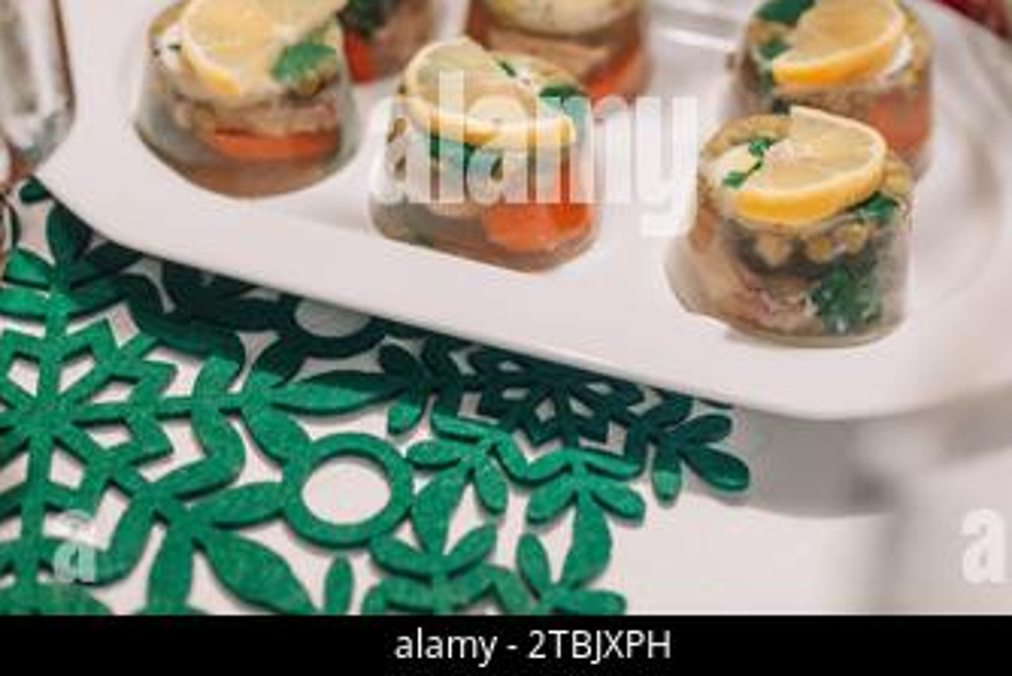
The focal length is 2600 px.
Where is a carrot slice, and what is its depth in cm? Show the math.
Location: (274, 147)
Edges: (204, 140), (337, 147)
Size in pixels = √((337 - 204)² + (147 - 140)²) = 133 px
True size ≈ 4.2 cm
Depth = focal length × true size / size in pixels = 2600 × 4.2 / 133 = 82.1 cm
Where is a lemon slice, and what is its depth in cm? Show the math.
Location: (480, 101)
Edges: (407, 71), (574, 137)
Size in pixels = √((574 - 407)² + (137 - 71)²) = 180 px
True size ≈ 5.5 cm
Depth = focal length × true size / size in pixels = 2600 × 5.5 / 180 = 79.4 cm
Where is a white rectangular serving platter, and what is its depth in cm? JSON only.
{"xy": [616, 301], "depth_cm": 77.1}
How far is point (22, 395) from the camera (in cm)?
75.6
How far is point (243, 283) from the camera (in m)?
0.795
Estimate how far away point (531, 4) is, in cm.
86.1
